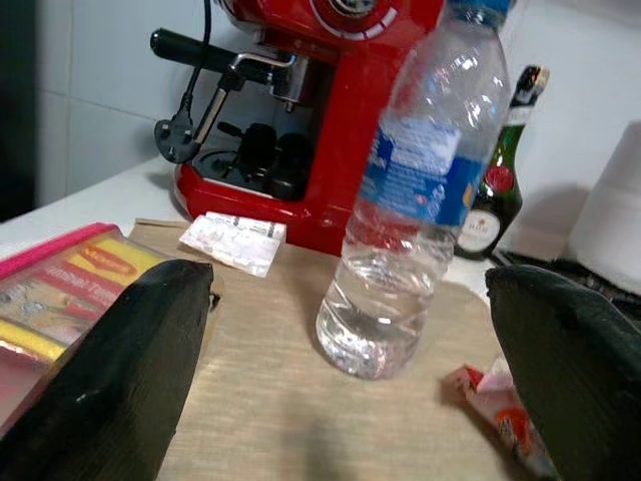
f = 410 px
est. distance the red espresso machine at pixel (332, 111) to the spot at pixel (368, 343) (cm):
21.9
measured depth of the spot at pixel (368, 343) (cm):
23.1
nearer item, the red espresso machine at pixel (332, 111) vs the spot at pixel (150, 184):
red espresso machine at pixel (332, 111)
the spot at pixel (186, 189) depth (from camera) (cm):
39.3
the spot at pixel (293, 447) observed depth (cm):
18.7
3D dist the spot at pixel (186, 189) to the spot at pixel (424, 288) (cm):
26.3
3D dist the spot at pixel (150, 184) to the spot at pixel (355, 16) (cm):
28.9
